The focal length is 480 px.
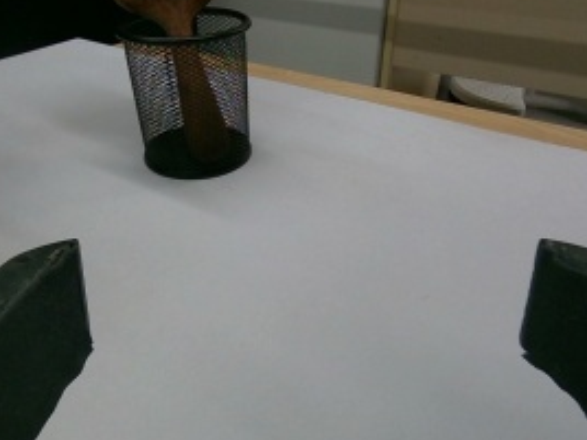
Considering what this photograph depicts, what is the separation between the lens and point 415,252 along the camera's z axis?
0.28 m

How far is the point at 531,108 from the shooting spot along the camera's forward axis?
1969 mm

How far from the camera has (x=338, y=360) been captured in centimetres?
21.2

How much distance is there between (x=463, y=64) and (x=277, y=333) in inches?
54.95

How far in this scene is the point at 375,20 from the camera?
145.1 centimetres

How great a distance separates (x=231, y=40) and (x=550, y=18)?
1.23 metres

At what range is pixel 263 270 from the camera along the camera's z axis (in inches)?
10.25

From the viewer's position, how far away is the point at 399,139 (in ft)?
1.30

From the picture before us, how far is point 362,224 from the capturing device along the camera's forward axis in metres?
0.30

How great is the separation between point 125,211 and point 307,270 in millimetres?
129

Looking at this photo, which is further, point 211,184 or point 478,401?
point 211,184

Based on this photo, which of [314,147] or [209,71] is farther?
[314,147]

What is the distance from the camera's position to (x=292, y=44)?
1.65m

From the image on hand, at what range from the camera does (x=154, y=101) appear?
30.8cm

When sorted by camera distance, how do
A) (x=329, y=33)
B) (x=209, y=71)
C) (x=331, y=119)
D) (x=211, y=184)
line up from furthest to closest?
(x=329, y=33), (x=331, y=119), (x=211, y=184), (x=209, y=71)

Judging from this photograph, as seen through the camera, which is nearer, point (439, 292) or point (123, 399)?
point (123, 399)

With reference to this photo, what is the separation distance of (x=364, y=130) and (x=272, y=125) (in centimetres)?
7.9

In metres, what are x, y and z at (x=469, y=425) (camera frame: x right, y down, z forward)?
(0.068, 0.080, 0.188)

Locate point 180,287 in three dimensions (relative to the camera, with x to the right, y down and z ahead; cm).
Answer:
(-6.0, 3.6, 24.6)

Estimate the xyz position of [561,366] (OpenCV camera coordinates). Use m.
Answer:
(0.048, 0.027, 0.089)

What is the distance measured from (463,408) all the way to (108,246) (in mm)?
204

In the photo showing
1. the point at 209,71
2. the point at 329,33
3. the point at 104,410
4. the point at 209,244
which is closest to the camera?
the point at 104,410

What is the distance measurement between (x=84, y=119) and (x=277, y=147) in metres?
0.19
